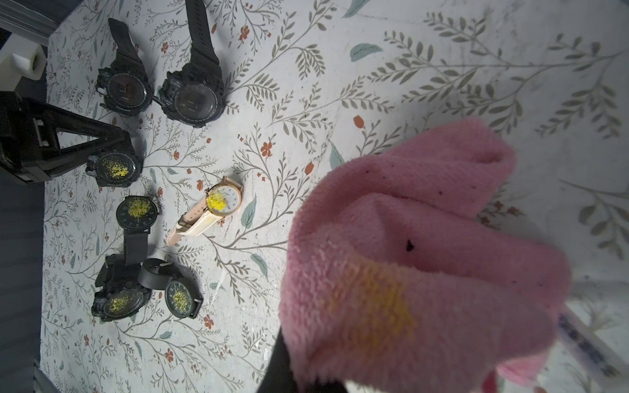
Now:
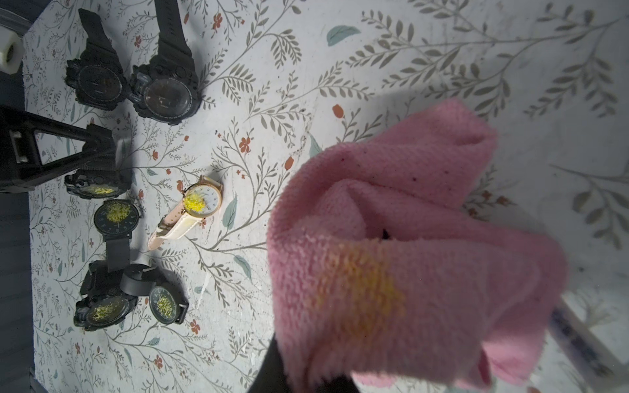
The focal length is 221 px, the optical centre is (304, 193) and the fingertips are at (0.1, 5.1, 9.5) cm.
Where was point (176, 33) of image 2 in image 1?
[206, 43]
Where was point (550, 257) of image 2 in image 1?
[557, 268]
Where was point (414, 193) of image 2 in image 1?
[436, 204]
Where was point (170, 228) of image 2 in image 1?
[190, 225]
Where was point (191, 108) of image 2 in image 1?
[215, 112]
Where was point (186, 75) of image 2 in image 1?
[214, 82]
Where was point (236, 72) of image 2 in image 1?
[260, 81]
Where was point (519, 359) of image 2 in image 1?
[528, 361]
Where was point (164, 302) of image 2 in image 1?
[180, 296]
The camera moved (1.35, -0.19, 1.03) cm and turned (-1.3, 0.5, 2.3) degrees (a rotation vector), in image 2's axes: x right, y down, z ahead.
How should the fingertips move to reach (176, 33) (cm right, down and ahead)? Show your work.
In image 1: (206, 43)
Lens distortion: small
With the camera's turn undone = (206, 43) rotated by (1.3, -0.5, -2.3) degrees = (196, 39)
Disparity in x = 196 - 176 = 20 px
Pixels from centre = 196 - 304 = -108 px
Depth = (focal length · move right - pixels from centre · move ahead) / disparity = (221 · 1.35 - (-108) · 1.03) / 20 = (298.35 - (-111.24)) / 20 = 409.59 / 20 = 20.5 cm
Right of the camera ≈ -11.9 cm
Down from the camera ≈ -13.8 cm
Offset = (right, down, depth) - fingertips = (-11.9, -13.8, 20.5) - (0.1, 5.1, 9.5) = (-12.0, -18.9, 11.0) cm
Would the fingertips close on that exact spot? no
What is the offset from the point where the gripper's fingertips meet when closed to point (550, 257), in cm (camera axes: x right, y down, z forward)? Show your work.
In image 1: (557, 268)
Lens distortion: small
With the camera's turn undone = (557, 268) rotated by (1.3, -0.5, -2.3) degrees = (554, 252)
Disparity in y = 252 - 257 = -5 px, too small to triangulate
Depth ≈ 9.7 cm
Right of the camera ≈ 10.8 cm
Down from the camera ≈ 2.6 cm
Offset = (right, down, depth) - fingertips = (10.8, 2.6, 9.7) - (0.1, 5.1, 9.5) = (10.7, -2.5, 0.2) cm
Would the fingertips close on that exact spot? no
